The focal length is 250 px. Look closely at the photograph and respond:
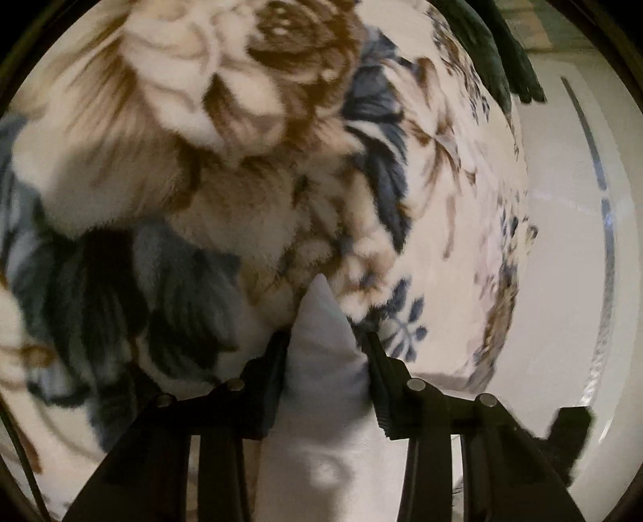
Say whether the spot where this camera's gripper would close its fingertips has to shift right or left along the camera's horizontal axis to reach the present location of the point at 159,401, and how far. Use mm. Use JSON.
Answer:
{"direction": "left", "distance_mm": 51}

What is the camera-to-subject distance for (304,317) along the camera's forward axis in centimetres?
9.6

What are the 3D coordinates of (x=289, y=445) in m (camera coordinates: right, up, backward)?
(-0.015, -0.076, -0.088)

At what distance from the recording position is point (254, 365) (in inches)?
3.18

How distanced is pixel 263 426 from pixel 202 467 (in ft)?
0.075

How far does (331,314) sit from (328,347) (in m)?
0.014

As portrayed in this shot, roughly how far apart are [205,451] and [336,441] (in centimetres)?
6.4

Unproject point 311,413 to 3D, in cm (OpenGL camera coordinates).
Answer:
(-0.5, -5.7, -8.8)

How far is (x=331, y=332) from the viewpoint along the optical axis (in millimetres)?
94

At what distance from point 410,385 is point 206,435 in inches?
2.51

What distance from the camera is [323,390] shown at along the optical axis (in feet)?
0.292

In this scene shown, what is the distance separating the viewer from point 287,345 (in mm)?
98

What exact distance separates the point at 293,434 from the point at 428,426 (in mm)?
61

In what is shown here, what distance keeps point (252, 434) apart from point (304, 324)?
48 mm

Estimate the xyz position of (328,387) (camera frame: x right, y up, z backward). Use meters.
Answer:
(0.002, -0.045, -0.089)

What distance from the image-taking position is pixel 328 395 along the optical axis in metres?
0.089

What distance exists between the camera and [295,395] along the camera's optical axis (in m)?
0.089

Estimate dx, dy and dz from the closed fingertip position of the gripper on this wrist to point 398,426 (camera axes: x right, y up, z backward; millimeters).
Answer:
(22, -10, 71)

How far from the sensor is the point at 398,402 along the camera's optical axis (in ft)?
0.220

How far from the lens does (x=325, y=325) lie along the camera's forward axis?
0.311 feet
